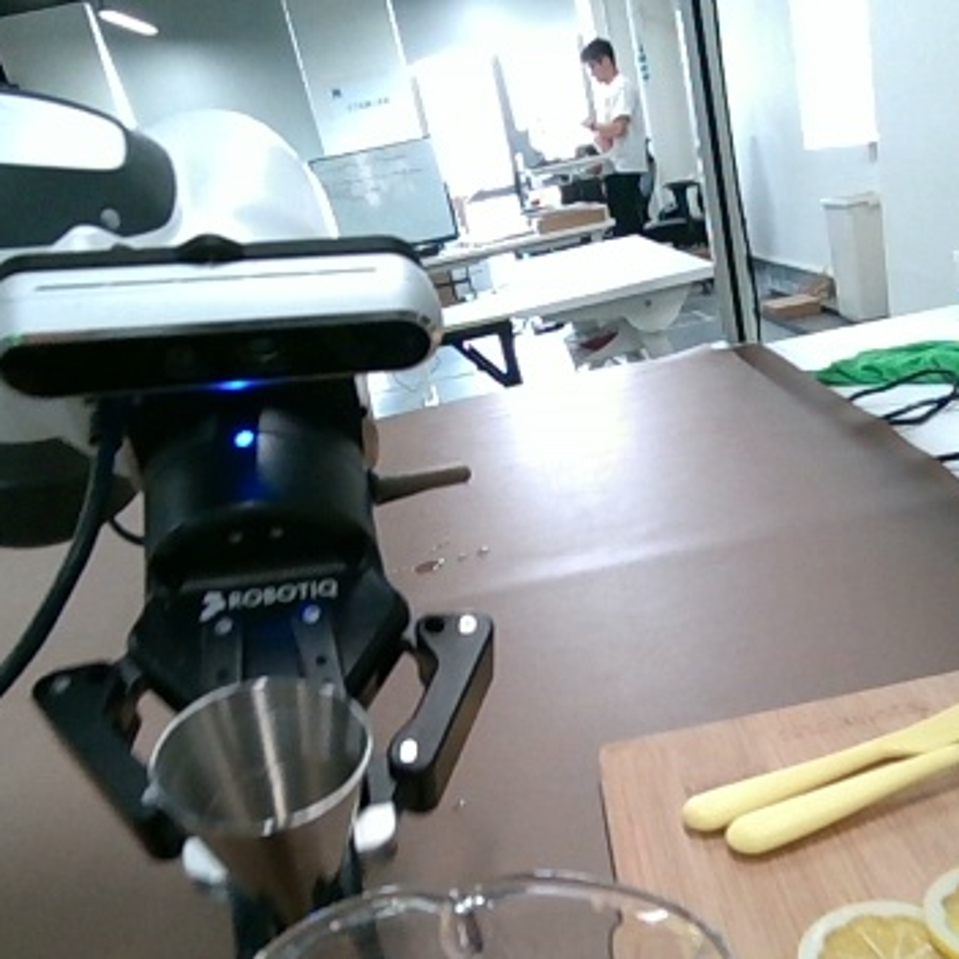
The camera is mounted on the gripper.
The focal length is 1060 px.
### Give me the width of the jigger @ (262, 769), please.
Width-wise, the jigger @ (262, 769) comes in at 45 mm.

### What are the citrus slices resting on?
The citrus slices are resting on a wooden board.

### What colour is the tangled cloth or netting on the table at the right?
It is green.

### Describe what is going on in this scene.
A black robot gripper is holding a metal cup near the rim of a clear container, over a table with a brown covering. To the right is a board with utensils and slices of fruit on it. In the background, a person stands near desks in a bright room that looks like an office or lab.

